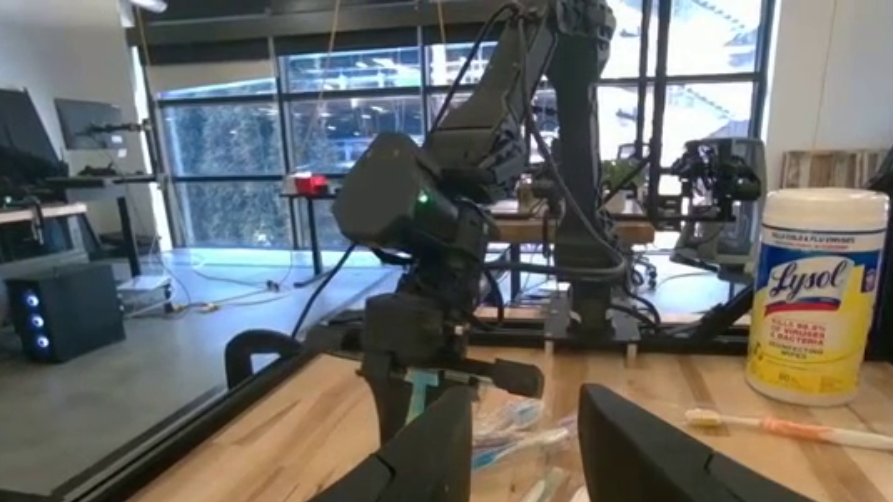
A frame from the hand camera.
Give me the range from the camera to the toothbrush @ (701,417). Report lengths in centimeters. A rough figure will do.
51 centimeters or so.

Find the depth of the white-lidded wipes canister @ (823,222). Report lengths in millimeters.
501 millimeters or so.

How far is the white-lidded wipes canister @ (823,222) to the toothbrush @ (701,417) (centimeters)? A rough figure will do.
~22 centimeters

